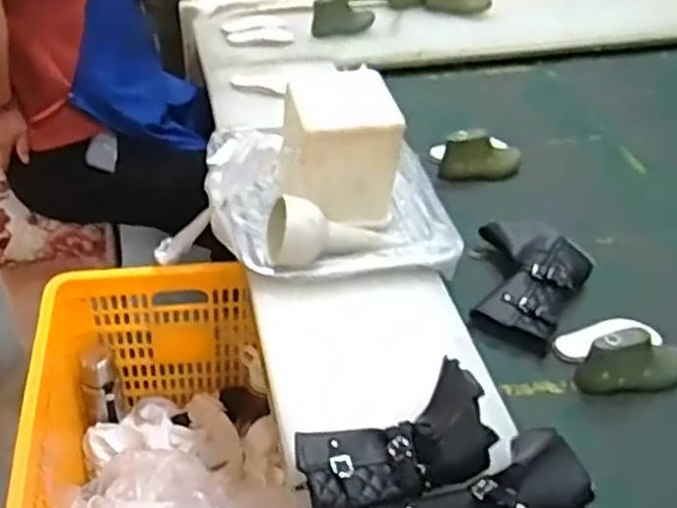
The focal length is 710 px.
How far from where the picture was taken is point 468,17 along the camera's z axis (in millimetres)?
1664

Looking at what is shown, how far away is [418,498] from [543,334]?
0.334 m

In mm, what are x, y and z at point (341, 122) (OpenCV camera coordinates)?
(-7, -161, 982)

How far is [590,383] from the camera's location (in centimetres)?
89.1

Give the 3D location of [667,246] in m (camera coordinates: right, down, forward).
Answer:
(0.460, 0.005, 1.192)

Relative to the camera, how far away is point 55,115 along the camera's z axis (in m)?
1.169

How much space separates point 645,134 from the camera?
4.679 ft

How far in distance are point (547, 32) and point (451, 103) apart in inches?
11.97

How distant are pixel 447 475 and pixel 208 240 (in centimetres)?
55.8

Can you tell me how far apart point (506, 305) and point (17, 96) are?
2.660 feet

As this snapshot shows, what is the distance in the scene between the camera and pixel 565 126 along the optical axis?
1433 mm

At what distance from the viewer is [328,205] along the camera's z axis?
1067 millimetres

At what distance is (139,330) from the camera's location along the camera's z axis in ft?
3.848

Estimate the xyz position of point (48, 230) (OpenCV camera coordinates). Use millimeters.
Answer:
(-554, -48, 1306)

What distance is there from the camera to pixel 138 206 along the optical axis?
4.363 ft

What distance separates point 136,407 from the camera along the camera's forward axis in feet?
4.066
